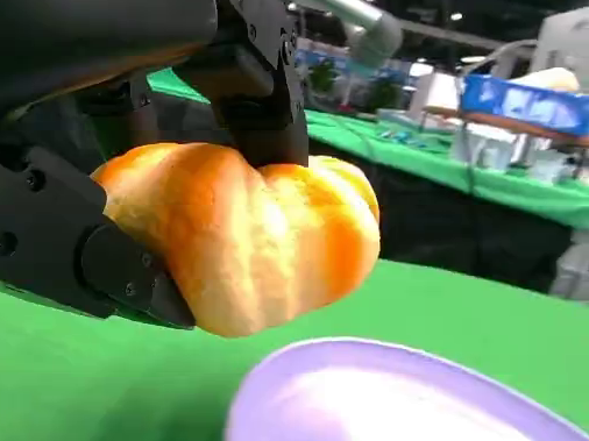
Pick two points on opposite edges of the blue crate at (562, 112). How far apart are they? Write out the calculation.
Actual size ≈ 6.3 cm
Opposite edges: (525, 121), (532, 87)
Size in pixels = √((532 − 525)² + (121 − 87)²) = 35 px
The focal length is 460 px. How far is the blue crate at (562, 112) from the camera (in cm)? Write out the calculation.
Depth = focal length × actual size ÷ size in pixels = 460 × 6.3 ÷ 35 = 82.8 cm
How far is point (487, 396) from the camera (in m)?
0.247
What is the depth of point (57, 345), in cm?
24.9
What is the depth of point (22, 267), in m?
0.083
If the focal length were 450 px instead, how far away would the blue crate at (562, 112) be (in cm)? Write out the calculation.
Depth = focal length × actual size ÷ size in pixels = 450 × 6.3 ÷ 35 = 81.0 cm
